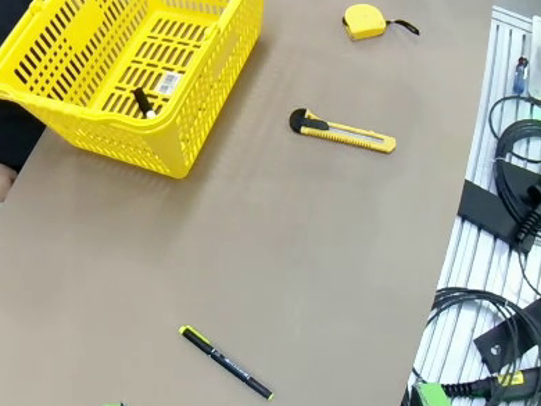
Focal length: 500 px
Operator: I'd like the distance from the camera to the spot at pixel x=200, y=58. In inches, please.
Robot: Approx. 19.8 inches.
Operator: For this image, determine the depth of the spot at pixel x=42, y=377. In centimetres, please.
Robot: Approx. 55.5 centimetres.
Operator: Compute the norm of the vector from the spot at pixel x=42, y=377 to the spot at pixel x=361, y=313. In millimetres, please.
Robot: Approx. 402 millimetres.
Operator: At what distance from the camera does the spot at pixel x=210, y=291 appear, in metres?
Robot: Approx. 0.592 metres.
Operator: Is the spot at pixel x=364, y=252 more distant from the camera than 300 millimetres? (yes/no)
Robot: Yes.
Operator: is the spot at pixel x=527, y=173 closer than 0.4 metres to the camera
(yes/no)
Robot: No.
